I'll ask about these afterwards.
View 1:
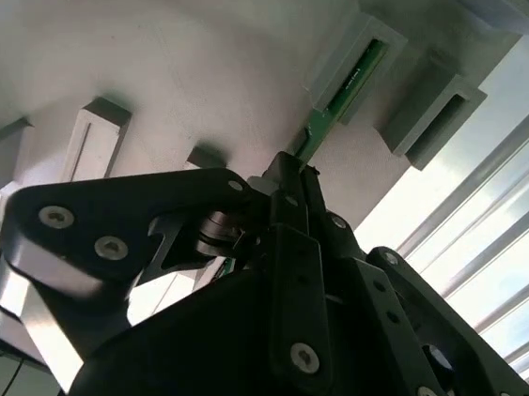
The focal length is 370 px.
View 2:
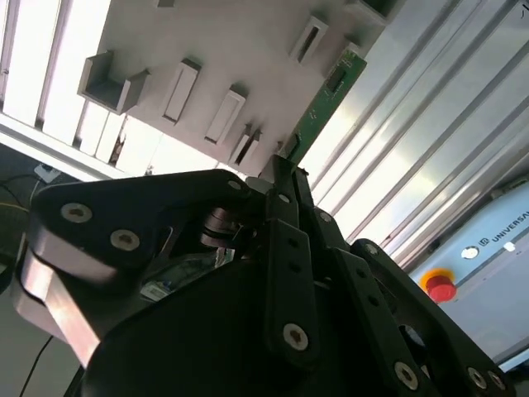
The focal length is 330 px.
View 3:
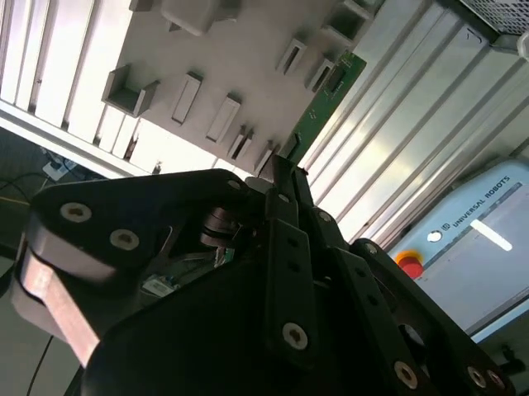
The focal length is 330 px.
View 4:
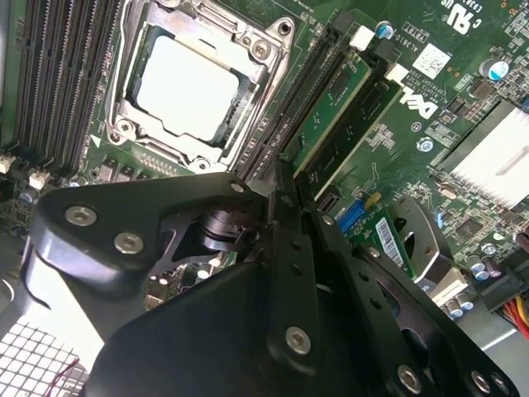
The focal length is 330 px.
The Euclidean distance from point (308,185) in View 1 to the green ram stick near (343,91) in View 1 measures 3.7 centimetres.
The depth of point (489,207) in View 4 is 18.9 centimetres.
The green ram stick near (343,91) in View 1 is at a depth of 13.6 centimetres.
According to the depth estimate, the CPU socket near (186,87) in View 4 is 16.0 centimetres from the camera.
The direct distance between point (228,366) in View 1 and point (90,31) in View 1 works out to 13.8 centimetres.
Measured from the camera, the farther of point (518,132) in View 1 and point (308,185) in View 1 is point (518,132) in View 1.
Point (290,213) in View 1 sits 11.6 centimetres from the camera.
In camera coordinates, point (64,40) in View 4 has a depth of 15.8 centimetres.
